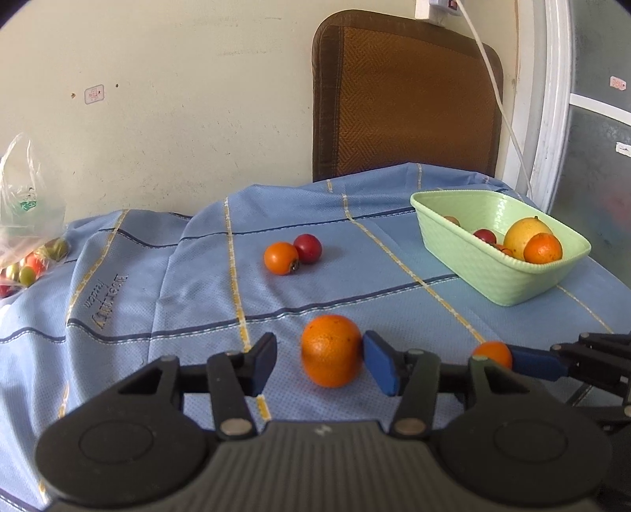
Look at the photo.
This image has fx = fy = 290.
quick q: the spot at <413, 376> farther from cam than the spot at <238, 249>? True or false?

False.

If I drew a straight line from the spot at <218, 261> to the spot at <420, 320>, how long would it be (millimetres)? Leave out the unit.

192

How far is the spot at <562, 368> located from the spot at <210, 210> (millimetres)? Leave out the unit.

396

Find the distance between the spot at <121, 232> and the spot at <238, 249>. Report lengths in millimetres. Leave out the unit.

150

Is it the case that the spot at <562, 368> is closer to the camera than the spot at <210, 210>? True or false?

True.

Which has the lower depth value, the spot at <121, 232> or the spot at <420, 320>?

spot at <420, 320>

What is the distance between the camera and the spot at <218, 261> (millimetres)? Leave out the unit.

274

